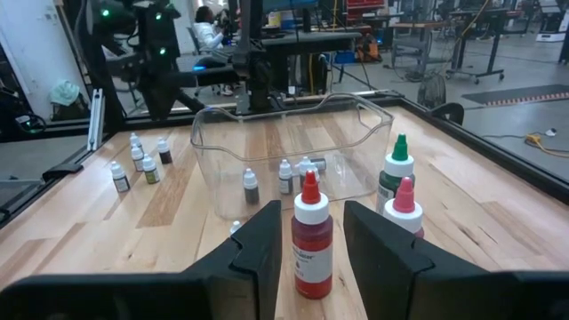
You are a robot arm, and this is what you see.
Please tell me the depth of the cap at [404, 203] as seen from the camera.
Answer: Approximately 215 mm.
Please tell me the depth of the red-capped bottle at [313, 223] as seen from the camera.
Answer: Approximately 221 mm.
In the real world, how wide is the red-capped bottle at [313, 223]?
Answer: I'd say 31 mm.
How distant is the cap at [404, 203] from the red-capped bottle at [313, 223]?
Answer: Somewhere around 70 mm.
